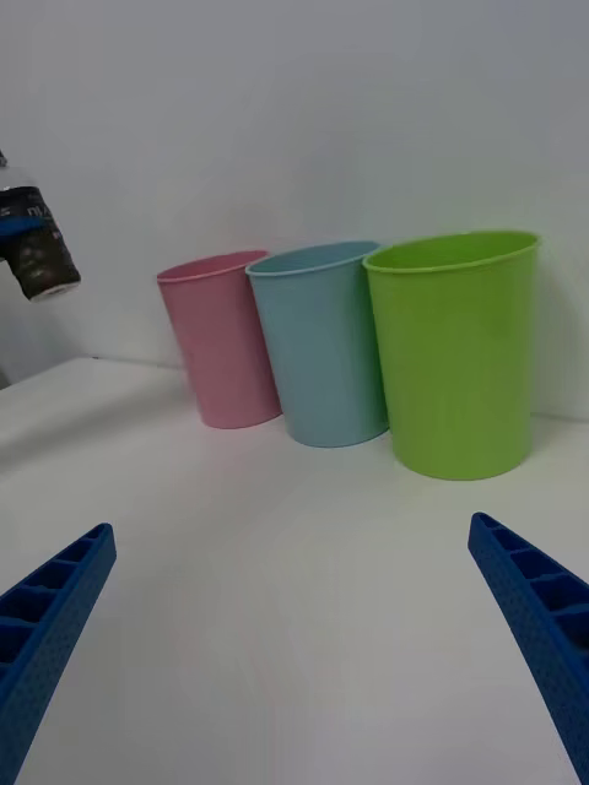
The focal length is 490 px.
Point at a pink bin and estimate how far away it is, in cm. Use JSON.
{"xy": [222, 337], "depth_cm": 61.8}
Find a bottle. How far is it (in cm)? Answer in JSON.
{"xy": [34, 245], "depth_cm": 45.9}
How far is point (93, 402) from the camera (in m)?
0.885
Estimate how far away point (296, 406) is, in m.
0.590
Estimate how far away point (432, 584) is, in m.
0.383
